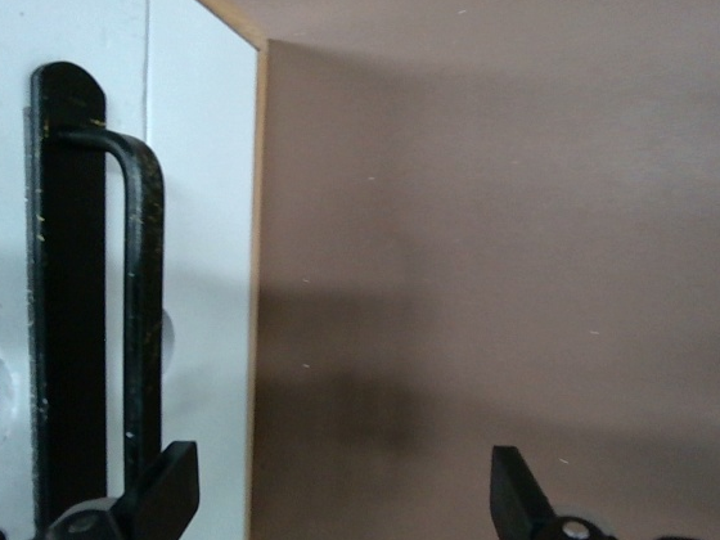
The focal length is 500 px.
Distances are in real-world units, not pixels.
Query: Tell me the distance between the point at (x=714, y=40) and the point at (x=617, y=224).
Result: 11 cm
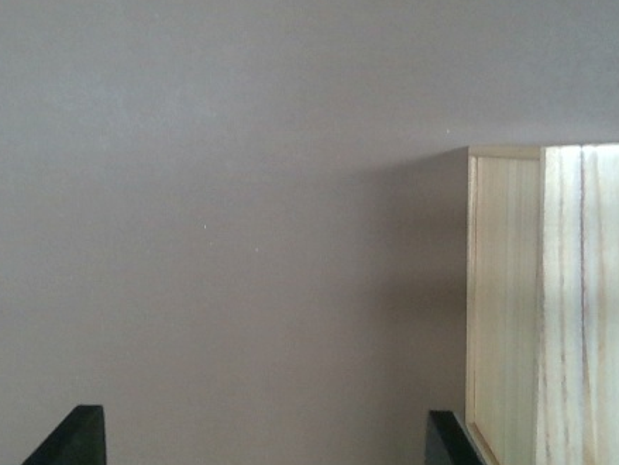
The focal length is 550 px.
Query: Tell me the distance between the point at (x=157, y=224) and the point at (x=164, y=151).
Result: 9 cm
